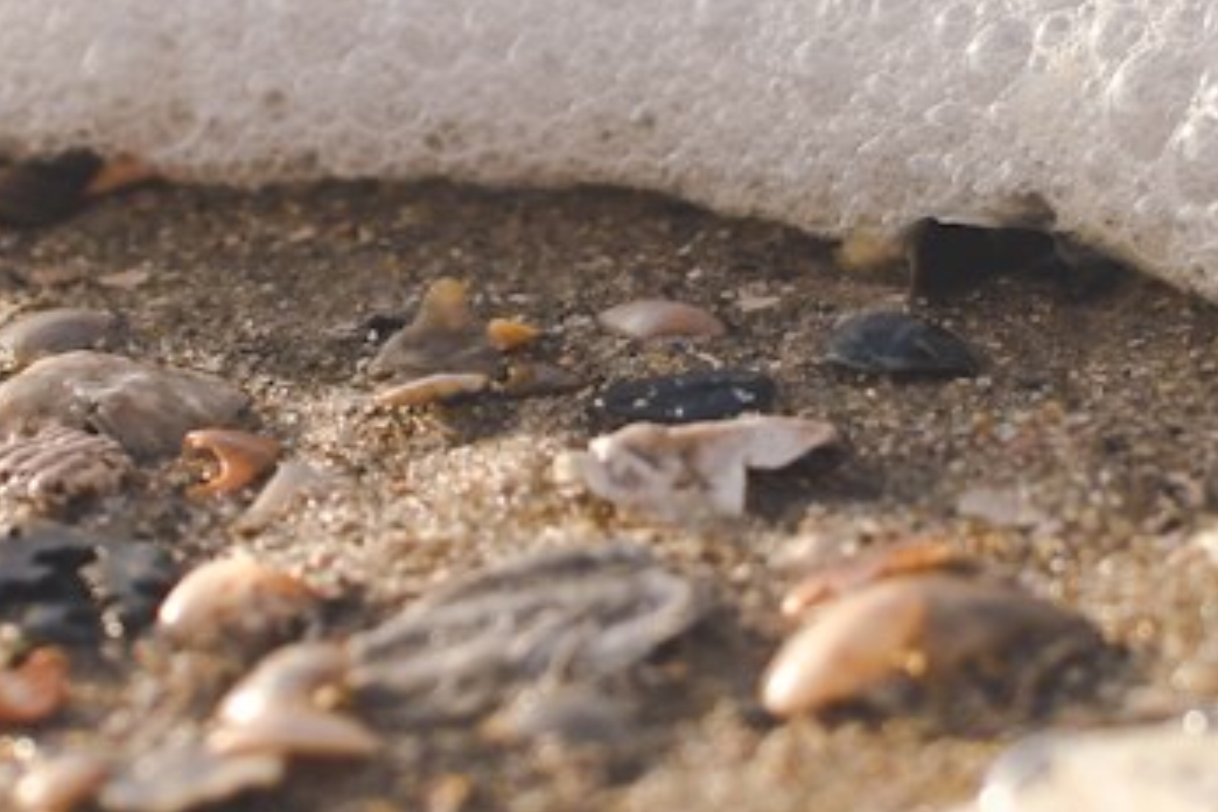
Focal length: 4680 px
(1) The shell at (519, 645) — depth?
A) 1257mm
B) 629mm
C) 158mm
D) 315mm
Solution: D
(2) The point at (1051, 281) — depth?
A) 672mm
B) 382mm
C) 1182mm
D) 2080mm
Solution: B
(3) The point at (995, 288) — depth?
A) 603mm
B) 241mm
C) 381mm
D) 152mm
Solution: C
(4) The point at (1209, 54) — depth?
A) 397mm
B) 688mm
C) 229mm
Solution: A
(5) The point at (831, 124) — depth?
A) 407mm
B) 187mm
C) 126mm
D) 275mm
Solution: A
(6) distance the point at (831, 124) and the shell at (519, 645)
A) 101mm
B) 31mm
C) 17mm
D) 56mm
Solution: A
